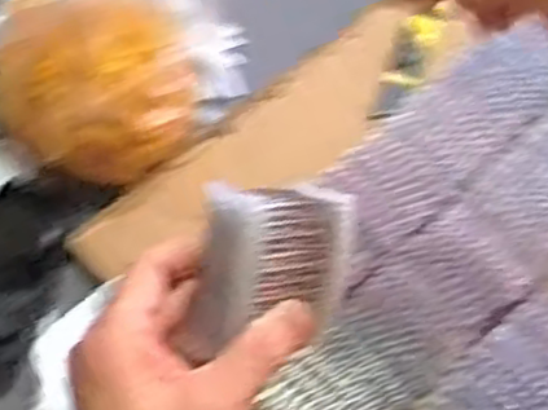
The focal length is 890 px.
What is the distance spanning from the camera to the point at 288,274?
34.3 cm

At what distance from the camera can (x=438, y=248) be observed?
0.498 m

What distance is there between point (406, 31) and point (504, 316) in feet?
0.669

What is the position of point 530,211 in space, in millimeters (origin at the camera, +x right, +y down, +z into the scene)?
(148, 4, 503)

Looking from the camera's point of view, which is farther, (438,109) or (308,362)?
(438,109)

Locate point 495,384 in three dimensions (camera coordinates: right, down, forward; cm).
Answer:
(11.9, 9.6, 46.5)

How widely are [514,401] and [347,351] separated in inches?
3.71

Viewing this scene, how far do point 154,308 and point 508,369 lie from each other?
0.218m

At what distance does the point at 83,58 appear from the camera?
0.557 m

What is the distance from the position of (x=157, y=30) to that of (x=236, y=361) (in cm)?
28.9

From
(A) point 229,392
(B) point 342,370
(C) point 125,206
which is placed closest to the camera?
(A) point 229,392

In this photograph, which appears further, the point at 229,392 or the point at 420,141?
the point at 420,141

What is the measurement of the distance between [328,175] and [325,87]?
0.074 metres

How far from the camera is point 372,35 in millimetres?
578

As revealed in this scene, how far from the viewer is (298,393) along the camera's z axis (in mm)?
483

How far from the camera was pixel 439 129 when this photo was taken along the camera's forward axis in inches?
21.06

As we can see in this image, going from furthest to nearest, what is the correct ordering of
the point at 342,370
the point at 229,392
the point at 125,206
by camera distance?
the point at 125,206 → the point at 342,370 → the point at 229,392

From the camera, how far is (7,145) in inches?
22.56

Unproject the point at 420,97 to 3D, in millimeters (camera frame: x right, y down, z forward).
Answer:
(91, -67, 549)

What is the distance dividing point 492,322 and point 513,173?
3.78 inches

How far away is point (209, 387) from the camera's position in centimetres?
32.5

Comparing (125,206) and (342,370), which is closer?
(342,370)

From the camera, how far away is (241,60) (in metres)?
0.593
